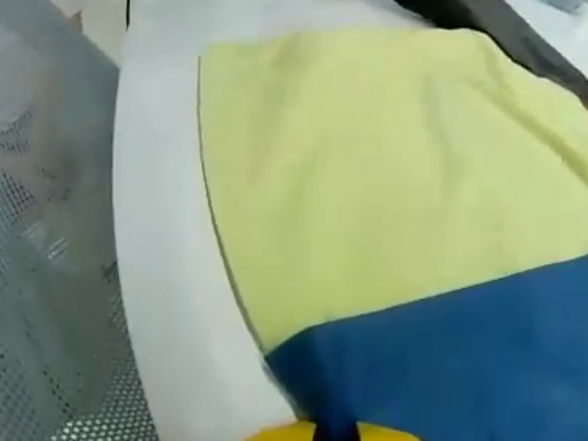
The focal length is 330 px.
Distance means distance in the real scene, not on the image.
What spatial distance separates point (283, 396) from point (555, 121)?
0.982 ft

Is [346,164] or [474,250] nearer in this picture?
[474,250]

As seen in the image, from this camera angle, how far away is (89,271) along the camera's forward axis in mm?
143

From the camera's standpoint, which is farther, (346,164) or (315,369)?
(346,164)

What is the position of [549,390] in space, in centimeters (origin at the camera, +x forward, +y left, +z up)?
(10.5, -11.9, -7.6)

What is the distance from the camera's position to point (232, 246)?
0.147 meters

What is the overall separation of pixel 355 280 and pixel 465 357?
0.058 metres

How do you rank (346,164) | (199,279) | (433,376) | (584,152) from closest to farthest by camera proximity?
(433,376) → (199,279) → (346,164) → (584,152)

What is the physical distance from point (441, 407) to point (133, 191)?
18.5 centimetres

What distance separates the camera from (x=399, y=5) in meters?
0.325

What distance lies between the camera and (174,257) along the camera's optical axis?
0.147m

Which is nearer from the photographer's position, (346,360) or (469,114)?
(346,360)

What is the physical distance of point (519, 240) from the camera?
0.149 metres

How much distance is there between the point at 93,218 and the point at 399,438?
18.0cm

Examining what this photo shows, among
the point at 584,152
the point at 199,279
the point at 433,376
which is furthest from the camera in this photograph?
the point at 584,152

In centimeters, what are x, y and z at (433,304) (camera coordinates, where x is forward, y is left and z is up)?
(13.0, -6.0, -3.5)

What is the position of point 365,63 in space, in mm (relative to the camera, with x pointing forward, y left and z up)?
(228, -50, 122)

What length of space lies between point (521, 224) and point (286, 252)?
0.131 metres

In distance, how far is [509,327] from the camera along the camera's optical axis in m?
0.123

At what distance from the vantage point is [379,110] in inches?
7.79

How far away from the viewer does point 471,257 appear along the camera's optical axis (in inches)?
5.63

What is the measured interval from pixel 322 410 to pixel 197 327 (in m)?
0.061

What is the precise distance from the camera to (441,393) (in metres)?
0.109
